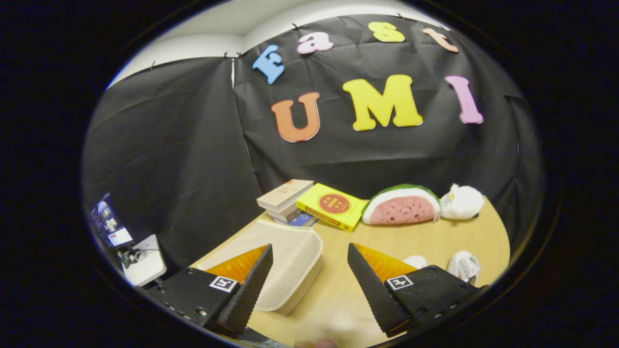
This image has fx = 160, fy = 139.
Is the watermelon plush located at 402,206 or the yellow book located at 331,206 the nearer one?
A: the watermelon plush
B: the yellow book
A
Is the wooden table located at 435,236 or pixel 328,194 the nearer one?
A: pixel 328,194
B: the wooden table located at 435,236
B
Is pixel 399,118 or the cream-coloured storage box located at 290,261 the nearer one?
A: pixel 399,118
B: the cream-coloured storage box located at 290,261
B
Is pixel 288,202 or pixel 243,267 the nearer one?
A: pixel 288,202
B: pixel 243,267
B
